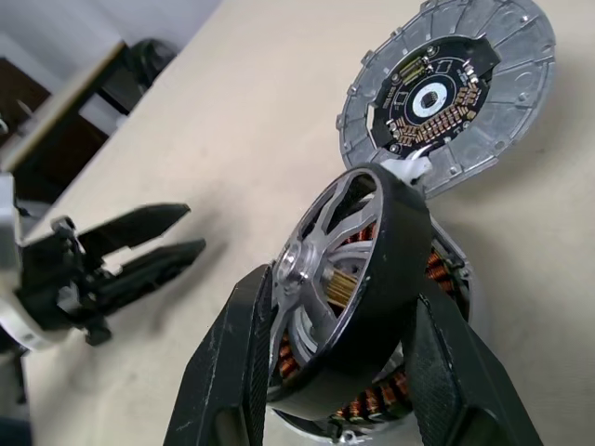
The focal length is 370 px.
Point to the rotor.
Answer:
(358,289)

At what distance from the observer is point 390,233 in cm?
8.1

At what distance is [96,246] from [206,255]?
0.073 m

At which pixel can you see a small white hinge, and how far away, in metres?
(409, 169), 0.149 metres

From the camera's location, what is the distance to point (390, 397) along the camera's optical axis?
11.3 centimetres

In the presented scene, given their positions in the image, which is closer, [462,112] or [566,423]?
[566,423]

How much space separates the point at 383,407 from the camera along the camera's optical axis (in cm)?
11.2

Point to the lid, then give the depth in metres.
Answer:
(465,139), 0.137 metres

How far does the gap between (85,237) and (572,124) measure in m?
0.273

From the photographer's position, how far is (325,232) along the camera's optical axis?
12.1cm

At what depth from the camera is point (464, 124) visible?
140mm

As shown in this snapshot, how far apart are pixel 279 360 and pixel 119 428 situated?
0.602 ft

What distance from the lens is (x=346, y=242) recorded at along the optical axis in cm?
11.5

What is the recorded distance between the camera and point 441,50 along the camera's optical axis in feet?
0.513

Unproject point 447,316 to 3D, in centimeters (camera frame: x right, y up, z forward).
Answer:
(3.0, -1.9, 7.4)

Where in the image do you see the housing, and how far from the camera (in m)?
(390,400), 0.112 m

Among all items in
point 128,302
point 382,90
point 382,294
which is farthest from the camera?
point 128,302

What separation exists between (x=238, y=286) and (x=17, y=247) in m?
0.178

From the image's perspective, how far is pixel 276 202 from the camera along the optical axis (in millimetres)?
245

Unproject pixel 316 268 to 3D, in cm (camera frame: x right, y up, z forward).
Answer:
(0.6, -1.4, 11.4)

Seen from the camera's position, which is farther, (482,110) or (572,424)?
(482,110)
